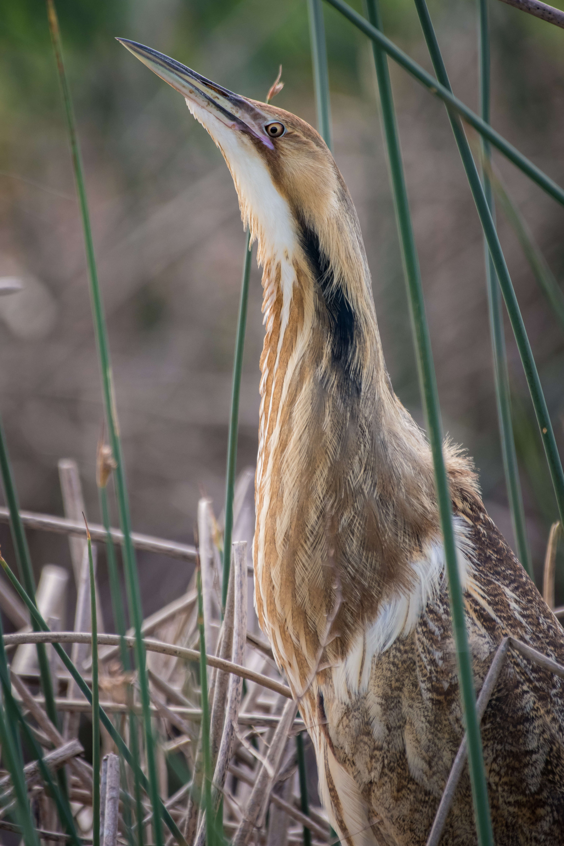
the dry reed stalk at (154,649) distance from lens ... 56.3 cm
